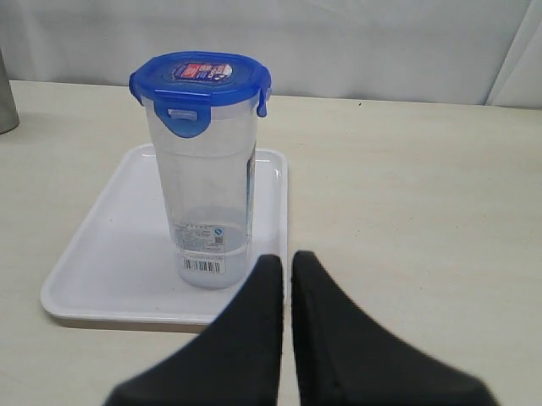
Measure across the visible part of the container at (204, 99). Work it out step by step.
True size ≈ 17.3 cm
Edges: (177, 265), (204, 52)
Size in pixels = √((204 − 177)² + (265 − 52)²) = 215 px
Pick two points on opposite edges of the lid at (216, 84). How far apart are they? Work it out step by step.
True size ≈ 7.4 cm
Edges: (154, 102), (267, 70)
Size in pixels = √((267 − 154)² + (102 − 70)²) = 117 px
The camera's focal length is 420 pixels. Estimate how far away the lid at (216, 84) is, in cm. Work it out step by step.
Depth = focal length × true size ÷ size in pixels = 420 × 7.4 ÷ 117 = 26.6 cm
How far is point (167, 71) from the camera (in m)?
0.255
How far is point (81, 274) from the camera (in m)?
0.364
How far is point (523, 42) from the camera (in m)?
0.610
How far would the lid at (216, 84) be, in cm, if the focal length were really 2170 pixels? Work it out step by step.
Depth = focal length × true size ÷ size in pixels = 2170 × 7.4 ÷ 117 = 137.2 cm
